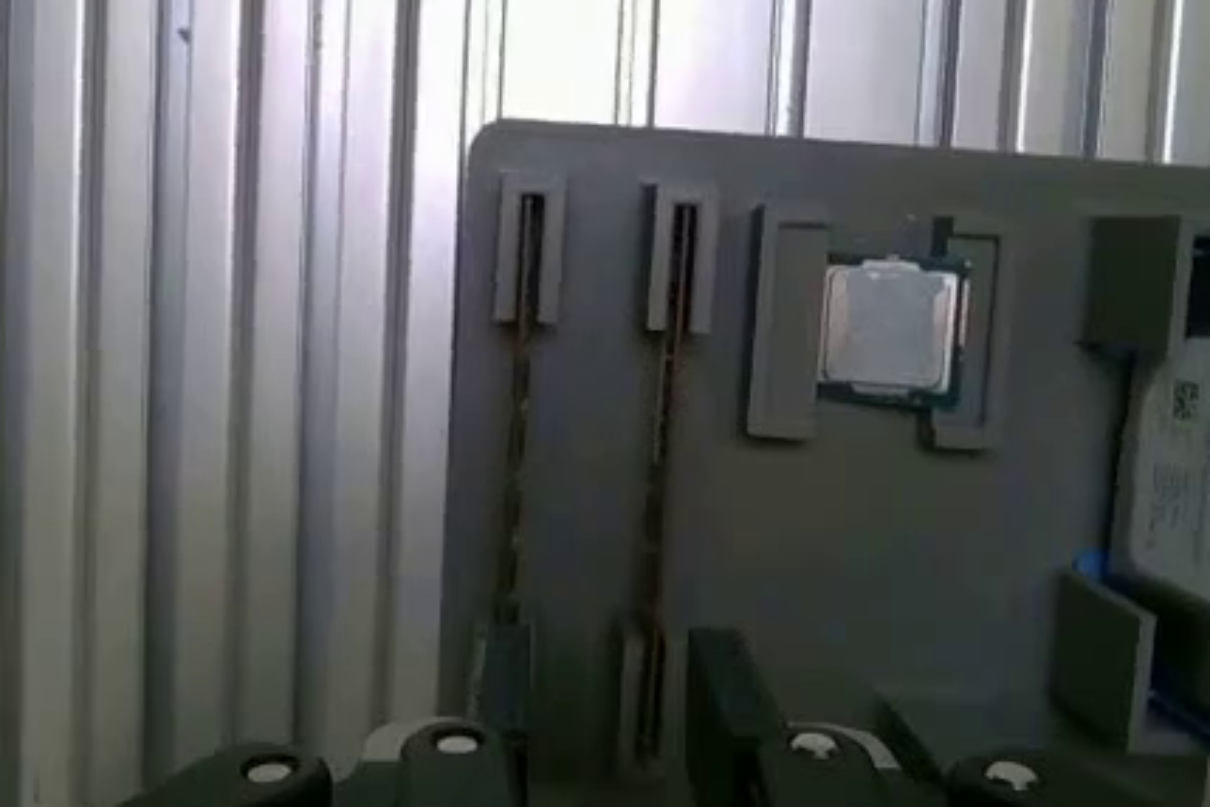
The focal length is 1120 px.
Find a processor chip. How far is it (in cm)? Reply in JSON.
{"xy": [889, 325], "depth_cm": 27.5}
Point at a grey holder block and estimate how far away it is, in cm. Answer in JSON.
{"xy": [966, 430], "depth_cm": 27.6}
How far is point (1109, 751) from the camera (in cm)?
29.3
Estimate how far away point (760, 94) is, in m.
0.285
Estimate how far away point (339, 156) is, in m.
0.284
